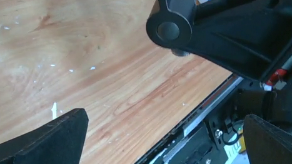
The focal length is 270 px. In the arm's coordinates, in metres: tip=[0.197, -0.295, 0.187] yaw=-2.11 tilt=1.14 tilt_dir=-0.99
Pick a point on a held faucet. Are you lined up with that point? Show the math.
Held faucet: pixel (170, 25)
Where the gripper would land, going straight down: (47, 109)
Gap right in the image ~ 0.010 m
Gap up in the image ~ 0.056 m
Image right, in the arm's axes = (cos(yaw), sin(yaw)) = (cos(-2.11), sin(-2.11)) = (-0.513, -0.858)
Image up, in the arm's axes = (-sin(yaw), cos(yaw)) = (0.858, -0.513)
Move = gap right * image right + gap up * image up = 0.010 * (-0.513, -0.858) + 0.056 * (0.858, -0.513) = (0.043, -0.037) m
New position = tip + move = (0.197, -0.295) + (0.043, -0.037) = (0.240, -0.332) m
Length of the move = sqrt(0.043**2 + (-0.037)**2) = 0.057 m
Lined up (within 0.02 m)? 0.057 >= 0.02, so no
